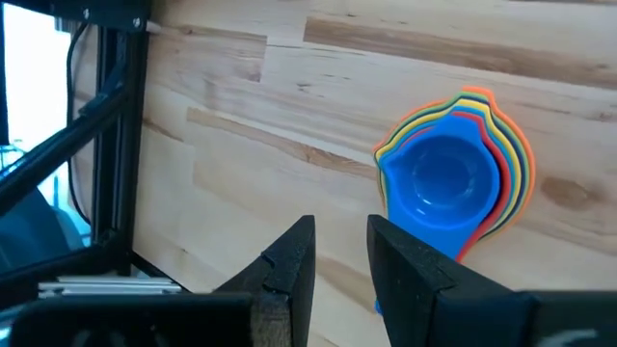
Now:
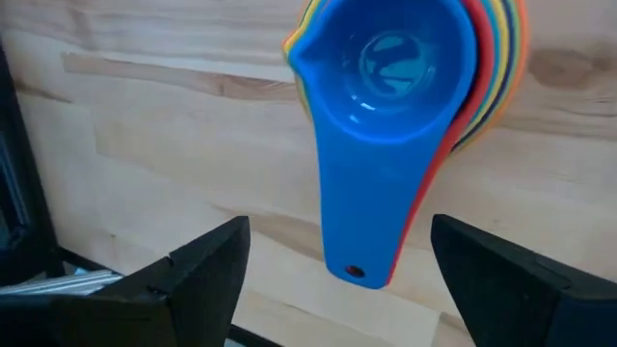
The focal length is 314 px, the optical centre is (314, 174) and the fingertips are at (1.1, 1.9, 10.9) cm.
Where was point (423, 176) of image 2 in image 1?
[458, 254]
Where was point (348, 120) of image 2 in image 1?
[413, 210]
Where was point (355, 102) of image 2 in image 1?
[419, 198]
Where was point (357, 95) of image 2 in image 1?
[421, 194]
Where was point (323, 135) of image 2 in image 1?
[395, 215]
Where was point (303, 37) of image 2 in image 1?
[390, 151]
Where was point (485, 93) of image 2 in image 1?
[504, 208]
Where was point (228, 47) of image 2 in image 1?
[319, 129]
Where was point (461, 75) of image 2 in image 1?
[489, 196]
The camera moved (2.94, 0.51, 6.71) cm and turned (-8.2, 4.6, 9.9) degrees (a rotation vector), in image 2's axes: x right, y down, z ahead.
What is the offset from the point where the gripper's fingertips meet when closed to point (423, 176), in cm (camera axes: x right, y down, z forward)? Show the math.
Match in image 1: (458, 254)
Lens distortion: small, but there's too little parallax to triangulate reliably
Depth by eye ≈ 11.3 cm
Right of the camera = (x − centre x) × depth ÷ focal length = (423 − 314) × 11.3 ÷ 314 = 3.9 cm
Down from the camera = (y − centre y) × depth ÷ focal length = (176 − 174) × 11.3 ÷ 314 = 0.1 cm
From the fingertips = (right, down, depth) − fingertips = (3.9, 0.1, 11.3) − (1.1, 1.9, 10.9) = (2.8, -1.8, 0.4) cm
Between the fingers? maybe
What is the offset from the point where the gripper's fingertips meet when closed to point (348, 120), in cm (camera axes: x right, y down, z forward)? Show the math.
Match in image 1: (413, 210)
Lens distortion: small
Without the rotation = (413, 210) rotated by (8.2, -4.6, -9.9) degrees = (387, 150)
Shift in x = 387 − 348 = 39 px
Pixels from centre = 387 − 314 = 73 px
Depth = (focal length × move right − pixels from centre × move ahead) ÷ shift = (314 × 2.94 − 73 × 6.71) ÷ 39 = (923.16 − 489.83) ÷ 39 = 433.33 ÷ 39 = 11.1 cm
Right of the camera = (x − centre x) × depth ÷ focal length = (348 − 314) × 11.1 ÷ 314 = 1.2 cm
Down from the camera = (y − centre y) × depth ÷ focal length = (120 − 174) × 11.1 ÷ 314 = -1.9 cm
From the fingertips = (right, down, depth) − fingertips = (1.2, -1.9, 11.1) − (1.1, 1.9, 10.9) = (0.1, -3.8, 0.2) cm
Between the fingers? no
